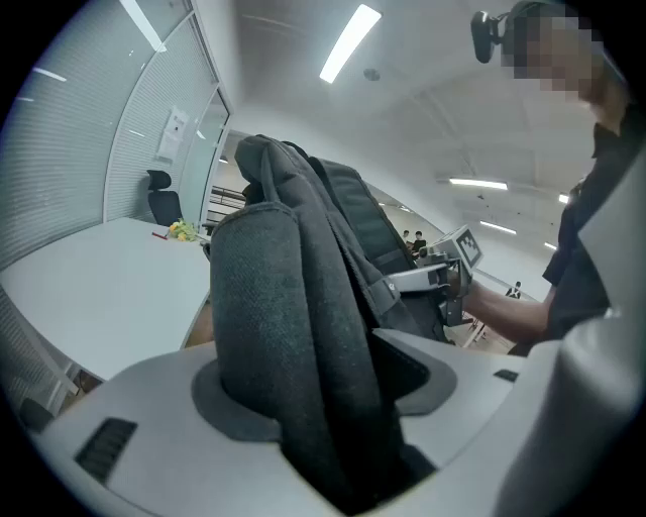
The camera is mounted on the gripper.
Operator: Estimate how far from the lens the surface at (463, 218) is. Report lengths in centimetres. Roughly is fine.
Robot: The surface at (463, 218) sits 464 centimetres from the camera.
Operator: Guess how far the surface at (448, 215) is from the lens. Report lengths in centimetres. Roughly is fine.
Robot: The surface at (448, 215) is at a depth of 443 centimetres.
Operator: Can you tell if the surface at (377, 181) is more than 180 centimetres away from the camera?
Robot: Yes
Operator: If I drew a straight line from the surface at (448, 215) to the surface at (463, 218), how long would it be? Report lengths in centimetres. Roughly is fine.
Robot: The surface at (448, 215) and the surface at (463, 218) are 106 centimetres apart.
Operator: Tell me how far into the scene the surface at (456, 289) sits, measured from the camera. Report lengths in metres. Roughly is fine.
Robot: The surface at (456, 289) sits 0.20 metres from the camera.
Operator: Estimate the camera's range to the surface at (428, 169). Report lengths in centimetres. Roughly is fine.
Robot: Measured from the camera, the surface at (428, 169) is 340 centimetres away.
